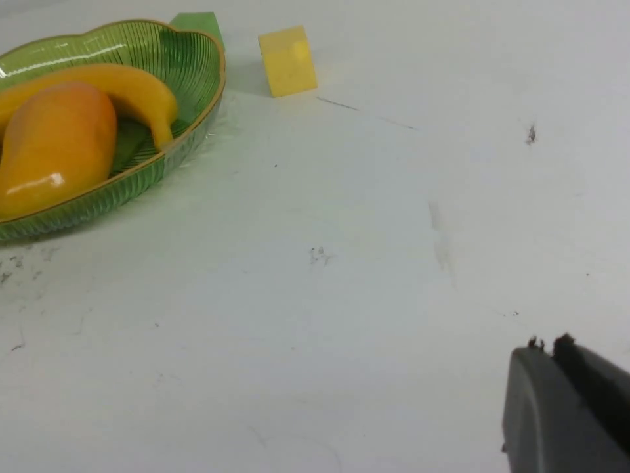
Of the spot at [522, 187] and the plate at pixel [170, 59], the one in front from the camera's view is the spot at [522, 187].
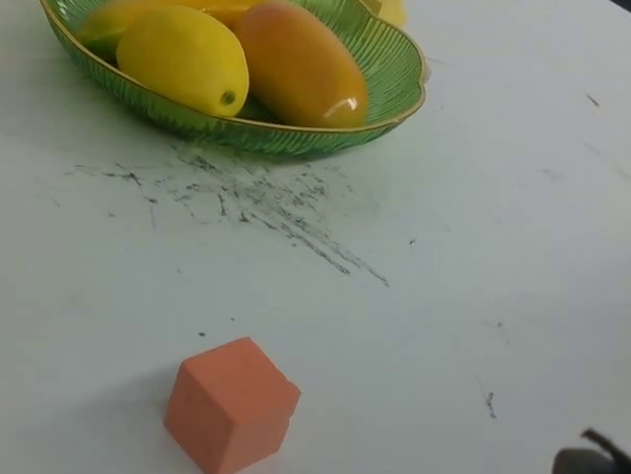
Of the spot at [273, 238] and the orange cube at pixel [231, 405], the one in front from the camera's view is the orange cube at pixel [231, 405].
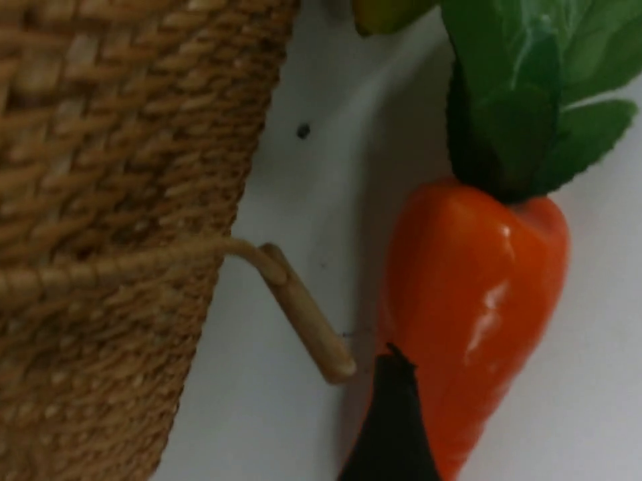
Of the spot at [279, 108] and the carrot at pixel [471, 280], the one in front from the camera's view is the carrot at pixel [471, 280].
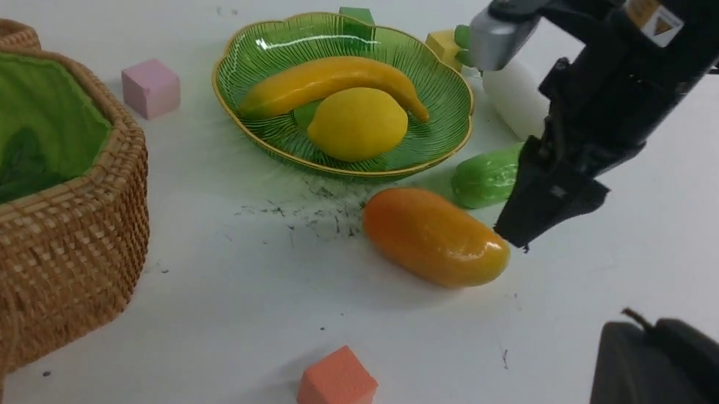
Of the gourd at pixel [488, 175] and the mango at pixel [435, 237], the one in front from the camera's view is the mango.
